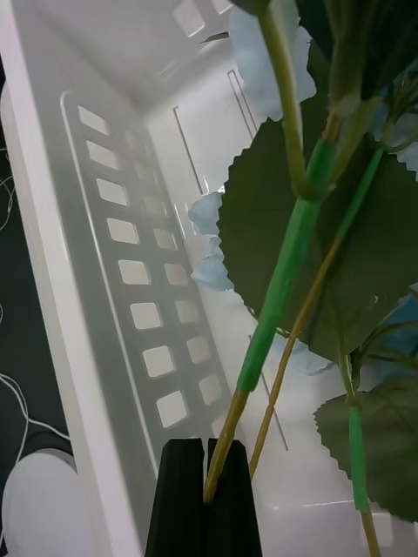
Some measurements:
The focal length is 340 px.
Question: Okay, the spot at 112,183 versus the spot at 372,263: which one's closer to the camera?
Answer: The spot at 372,263.

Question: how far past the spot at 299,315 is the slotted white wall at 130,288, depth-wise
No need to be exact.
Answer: 4 centimeters.

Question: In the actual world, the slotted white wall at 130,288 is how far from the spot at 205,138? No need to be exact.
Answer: 13 centimeters.

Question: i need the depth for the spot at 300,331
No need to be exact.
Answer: 15 centimeters.

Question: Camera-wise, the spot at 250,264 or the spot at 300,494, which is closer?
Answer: The spot at 250,264.

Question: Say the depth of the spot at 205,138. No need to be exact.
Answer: 25 centimeters.

